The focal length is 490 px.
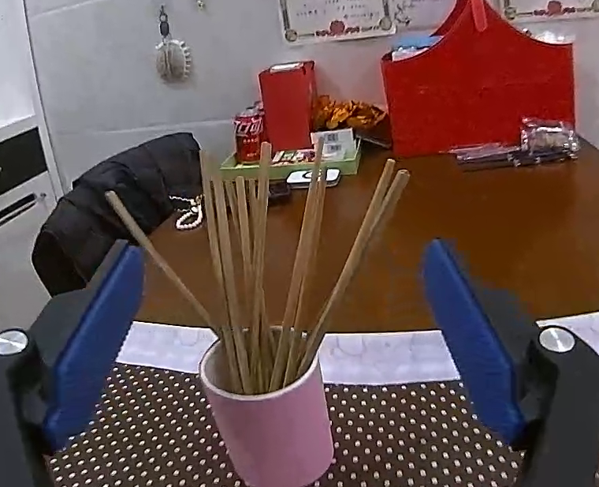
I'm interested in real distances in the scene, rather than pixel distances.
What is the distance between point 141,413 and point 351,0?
106.0 centimetres

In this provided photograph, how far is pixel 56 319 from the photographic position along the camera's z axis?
8.6cm

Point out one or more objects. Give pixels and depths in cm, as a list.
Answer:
- brown wooden table (519, 232): 66.5 cm

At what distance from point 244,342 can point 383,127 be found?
865 millimetres

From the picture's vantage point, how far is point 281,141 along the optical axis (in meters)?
1.132

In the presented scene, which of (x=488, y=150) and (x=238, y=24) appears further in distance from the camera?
(x=238, y=24)

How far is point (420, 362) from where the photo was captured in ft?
1.439

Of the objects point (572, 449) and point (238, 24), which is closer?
point (572, 449)

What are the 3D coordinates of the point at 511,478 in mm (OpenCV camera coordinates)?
(150, 180, 304)

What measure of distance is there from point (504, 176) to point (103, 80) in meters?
1.125

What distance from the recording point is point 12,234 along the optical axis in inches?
52.75

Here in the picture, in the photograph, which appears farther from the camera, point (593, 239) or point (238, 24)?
point (238, 24)

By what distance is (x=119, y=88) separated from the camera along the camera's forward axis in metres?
1.309

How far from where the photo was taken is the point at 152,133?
4.426 ft

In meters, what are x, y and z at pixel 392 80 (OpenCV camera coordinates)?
(0.201, -0.340, 0.982)

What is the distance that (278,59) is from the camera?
119.9 cm

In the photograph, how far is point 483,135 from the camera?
3.196 ft

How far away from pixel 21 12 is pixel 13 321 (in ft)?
3.242
